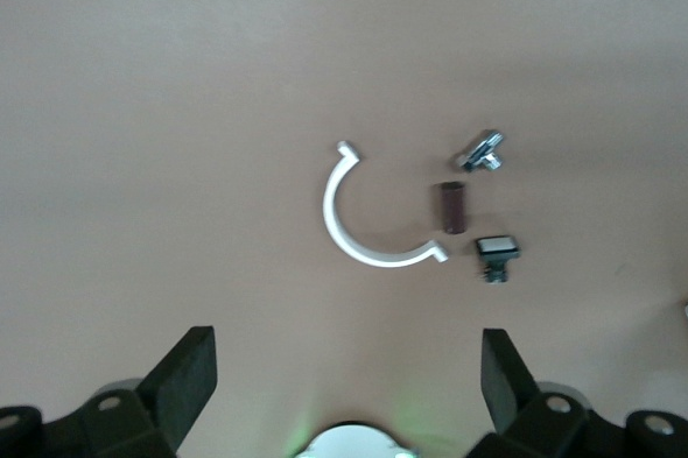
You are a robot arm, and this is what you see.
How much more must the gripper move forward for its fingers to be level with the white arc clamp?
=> 413 millimeters
